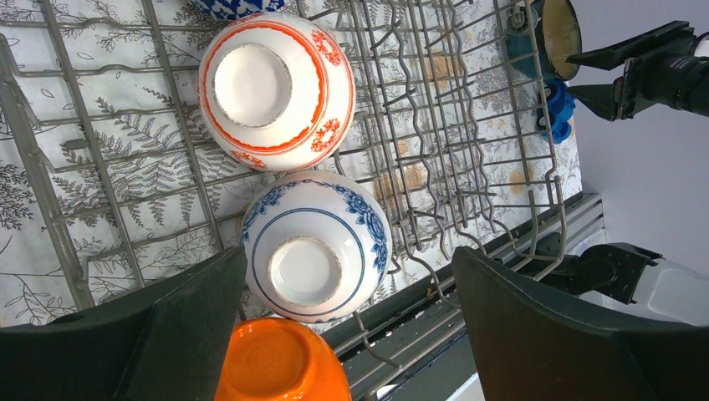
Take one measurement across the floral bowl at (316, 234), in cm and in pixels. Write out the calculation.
Physical size ≈ 10.5 cm
Edges: (309, 171), (326, 321)
Size in pixels = √((326 − 309)² + (321 − 171)²) = 151 px
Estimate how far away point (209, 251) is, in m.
0.274
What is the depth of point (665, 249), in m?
0.680
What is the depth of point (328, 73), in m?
0.228
